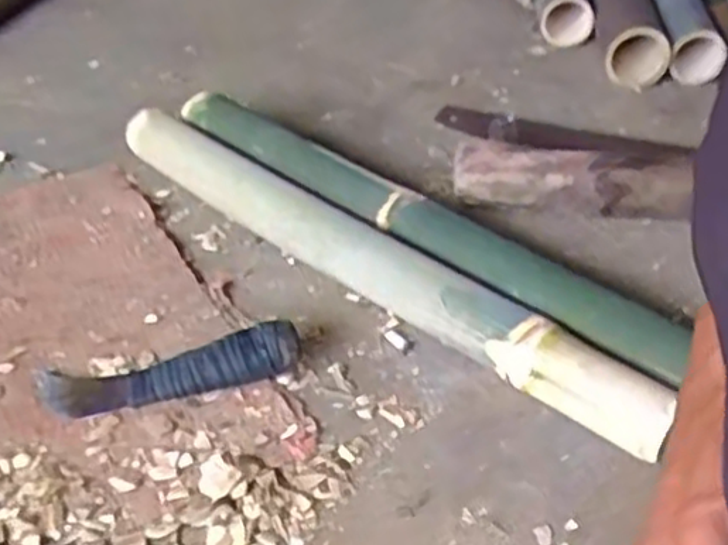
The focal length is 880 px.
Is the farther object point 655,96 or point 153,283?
point 655,96

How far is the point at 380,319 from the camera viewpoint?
0.763 metres

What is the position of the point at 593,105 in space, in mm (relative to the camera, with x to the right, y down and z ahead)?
(269, -197, 1026)

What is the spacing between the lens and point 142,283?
2.631 ft

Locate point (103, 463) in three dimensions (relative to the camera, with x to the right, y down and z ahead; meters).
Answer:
(-0.188, 0.139, 0.643)

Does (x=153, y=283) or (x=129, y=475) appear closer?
(x=129, y=475)

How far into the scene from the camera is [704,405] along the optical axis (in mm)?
370

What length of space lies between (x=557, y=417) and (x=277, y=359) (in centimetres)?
22.1

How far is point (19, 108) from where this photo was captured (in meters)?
1.091

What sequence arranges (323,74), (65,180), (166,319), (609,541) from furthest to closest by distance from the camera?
1. (323,74)
2. (65,180)
3. (166,319)
4. (609,541)

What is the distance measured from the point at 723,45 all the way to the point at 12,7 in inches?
40.35

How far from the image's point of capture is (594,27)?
1108 mm

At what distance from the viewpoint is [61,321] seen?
0.763 metres

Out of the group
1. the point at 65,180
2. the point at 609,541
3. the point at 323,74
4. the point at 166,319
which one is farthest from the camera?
the point at 323,74

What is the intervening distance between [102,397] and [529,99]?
61.4 centimetres

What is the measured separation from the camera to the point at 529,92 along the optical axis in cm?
105.1

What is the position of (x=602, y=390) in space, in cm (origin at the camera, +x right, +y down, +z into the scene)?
(17.4, 8.6, 62.8)

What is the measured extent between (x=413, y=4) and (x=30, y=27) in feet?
1.718

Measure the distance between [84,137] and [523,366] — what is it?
630mm

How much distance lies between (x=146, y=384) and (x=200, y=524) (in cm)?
12.9

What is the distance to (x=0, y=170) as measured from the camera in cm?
96.4

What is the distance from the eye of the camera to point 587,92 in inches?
41.03
